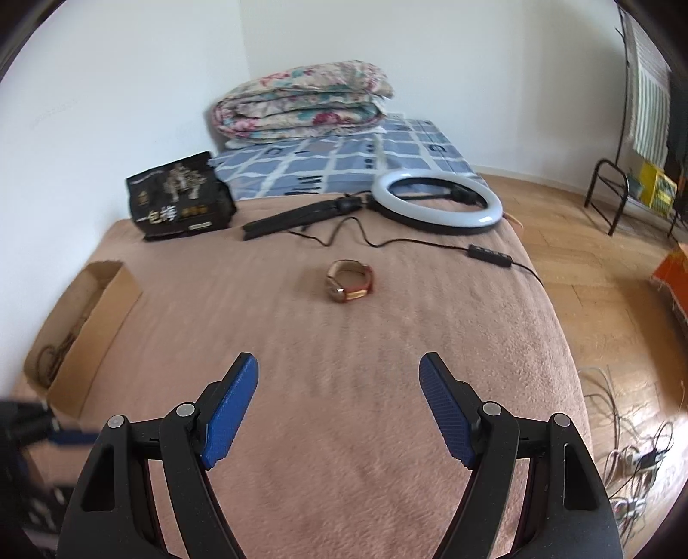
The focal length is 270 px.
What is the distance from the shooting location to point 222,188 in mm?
428

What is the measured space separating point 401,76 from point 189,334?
148.2 cm

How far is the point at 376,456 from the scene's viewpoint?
179 millimetres

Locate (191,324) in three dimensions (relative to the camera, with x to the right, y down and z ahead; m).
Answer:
(-0.186, 0.048, 0.296)

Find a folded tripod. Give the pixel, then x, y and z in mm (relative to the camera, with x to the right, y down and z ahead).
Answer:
(297,219), at (-68, -109, 423)

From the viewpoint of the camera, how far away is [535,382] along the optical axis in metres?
0.198

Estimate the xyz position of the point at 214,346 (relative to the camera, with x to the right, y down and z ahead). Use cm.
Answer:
(-14.0, 6.8, 27.1)

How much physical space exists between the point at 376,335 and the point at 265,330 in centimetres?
12.0

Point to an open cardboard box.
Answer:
[82, 327]

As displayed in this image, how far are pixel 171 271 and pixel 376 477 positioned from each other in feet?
1.369

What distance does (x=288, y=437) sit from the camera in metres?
0.197

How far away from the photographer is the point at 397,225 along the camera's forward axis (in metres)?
0.404

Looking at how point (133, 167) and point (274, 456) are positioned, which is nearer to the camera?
point (274, 456)

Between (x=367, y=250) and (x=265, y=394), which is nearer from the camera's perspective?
(x=265, y=394)

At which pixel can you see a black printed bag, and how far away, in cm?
(181, 196), 41.4 cm

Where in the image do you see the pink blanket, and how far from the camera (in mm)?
[344, 387], 228 mm

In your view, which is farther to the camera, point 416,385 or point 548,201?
point 548,201

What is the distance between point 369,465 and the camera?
0.175 metres

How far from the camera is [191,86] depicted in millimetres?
730

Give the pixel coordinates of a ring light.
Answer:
[437,202]

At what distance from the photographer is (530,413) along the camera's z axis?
0.178m

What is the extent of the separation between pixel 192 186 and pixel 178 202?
46 mm
